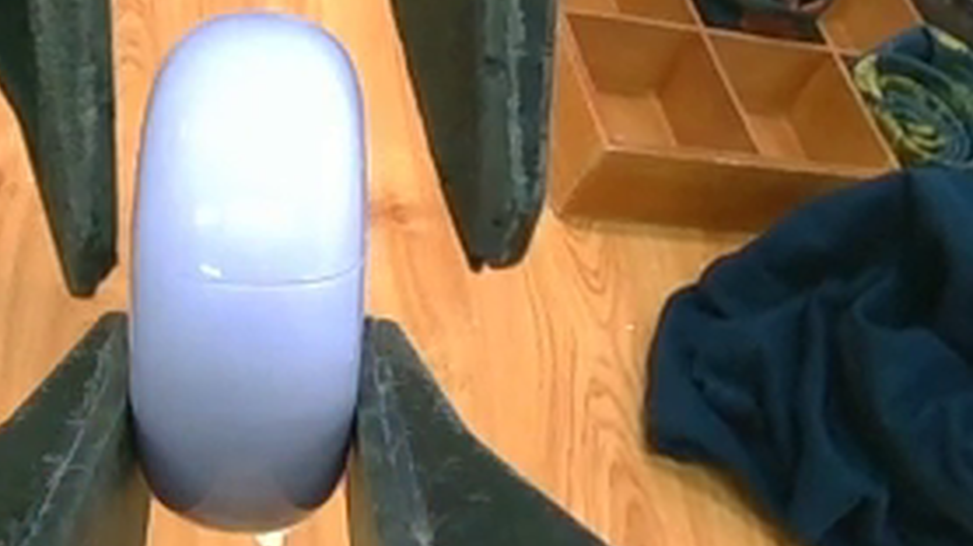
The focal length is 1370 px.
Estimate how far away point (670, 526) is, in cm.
53.2
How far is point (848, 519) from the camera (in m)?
0.54
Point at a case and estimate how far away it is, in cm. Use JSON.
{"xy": [246, 253], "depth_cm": 11.0}
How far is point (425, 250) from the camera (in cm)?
58.1
